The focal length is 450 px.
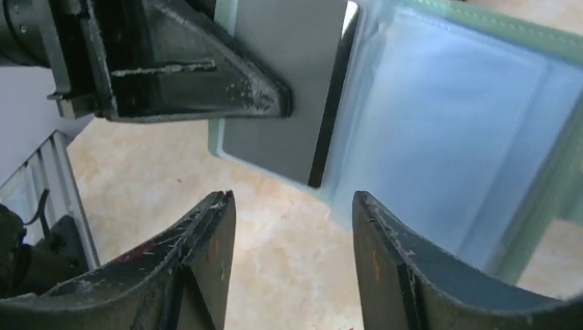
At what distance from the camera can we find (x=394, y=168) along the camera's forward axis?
0.592 feet

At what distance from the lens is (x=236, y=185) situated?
461 mm

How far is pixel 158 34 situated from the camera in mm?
199

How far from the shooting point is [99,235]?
1.797ft

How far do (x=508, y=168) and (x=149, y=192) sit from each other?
0.451 metres

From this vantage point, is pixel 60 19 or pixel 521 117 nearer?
pixel 521 117

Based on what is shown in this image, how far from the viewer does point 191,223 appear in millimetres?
112

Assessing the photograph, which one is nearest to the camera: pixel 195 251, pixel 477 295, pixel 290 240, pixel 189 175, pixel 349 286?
pixel 477 295

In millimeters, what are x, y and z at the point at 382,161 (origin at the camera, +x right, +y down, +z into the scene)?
(37, -2, 183)

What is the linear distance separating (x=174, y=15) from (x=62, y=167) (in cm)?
56.3

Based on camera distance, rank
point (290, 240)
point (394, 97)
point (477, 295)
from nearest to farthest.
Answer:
point (477, 295)
point (394, 97)
point (290, 240)

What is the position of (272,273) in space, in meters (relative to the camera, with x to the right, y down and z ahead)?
(-0.016, 0.092, 0.390)

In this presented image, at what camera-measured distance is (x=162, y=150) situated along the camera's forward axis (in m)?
0.558

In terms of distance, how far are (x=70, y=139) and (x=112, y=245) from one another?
301 millimetres

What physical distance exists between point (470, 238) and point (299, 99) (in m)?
0.088

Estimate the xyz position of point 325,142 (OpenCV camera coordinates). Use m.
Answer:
(0.015, -0.010, 0.196)

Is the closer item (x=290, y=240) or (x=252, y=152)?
(x=252, y=152)

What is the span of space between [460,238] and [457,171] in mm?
26

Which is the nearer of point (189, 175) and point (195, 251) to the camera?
point (195, 251)

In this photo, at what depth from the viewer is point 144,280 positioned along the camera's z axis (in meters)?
0.078

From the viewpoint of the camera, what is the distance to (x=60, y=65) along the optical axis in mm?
199

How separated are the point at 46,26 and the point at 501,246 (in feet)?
0.679

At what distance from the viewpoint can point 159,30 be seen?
198 mm
